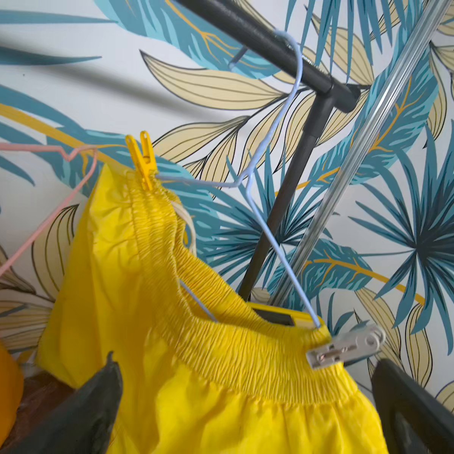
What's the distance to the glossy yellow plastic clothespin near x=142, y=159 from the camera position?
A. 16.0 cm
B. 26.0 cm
B. 26.0 cm
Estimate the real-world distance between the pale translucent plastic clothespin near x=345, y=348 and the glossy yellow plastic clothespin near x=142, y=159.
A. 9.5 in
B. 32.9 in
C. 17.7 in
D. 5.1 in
A. 9.5 in
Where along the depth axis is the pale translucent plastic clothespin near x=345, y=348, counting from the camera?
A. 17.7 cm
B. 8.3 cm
A. 17.7 cm
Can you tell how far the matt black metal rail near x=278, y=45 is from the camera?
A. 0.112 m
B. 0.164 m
B. 0.164 m
